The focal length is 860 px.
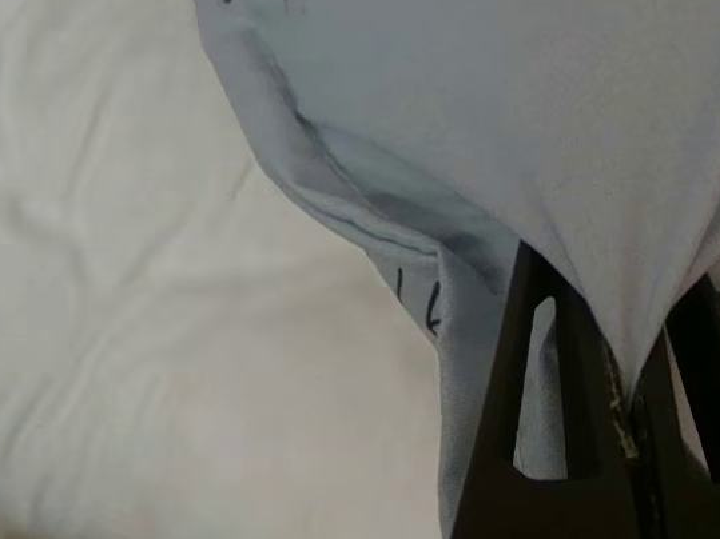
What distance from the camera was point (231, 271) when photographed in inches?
19.71

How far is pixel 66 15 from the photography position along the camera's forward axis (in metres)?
0.579

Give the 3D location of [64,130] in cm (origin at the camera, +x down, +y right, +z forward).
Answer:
(-8.4, -17.2, 55.8)

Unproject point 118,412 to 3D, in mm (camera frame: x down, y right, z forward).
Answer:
(79, -129, 510)

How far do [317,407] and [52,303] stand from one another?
174 mm

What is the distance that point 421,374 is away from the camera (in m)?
0.449

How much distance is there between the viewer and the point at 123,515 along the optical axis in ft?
1.660

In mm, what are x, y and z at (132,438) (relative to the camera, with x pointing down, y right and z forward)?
(92, -120, 504)

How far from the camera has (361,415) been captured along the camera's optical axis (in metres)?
0.456

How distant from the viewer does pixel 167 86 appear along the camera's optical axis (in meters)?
0.542

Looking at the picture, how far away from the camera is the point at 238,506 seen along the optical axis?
47.5 centimetres

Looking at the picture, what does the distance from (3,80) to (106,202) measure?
11.5 cm

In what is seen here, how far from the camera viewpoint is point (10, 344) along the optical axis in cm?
54.0

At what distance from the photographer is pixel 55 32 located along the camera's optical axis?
0.578 metres
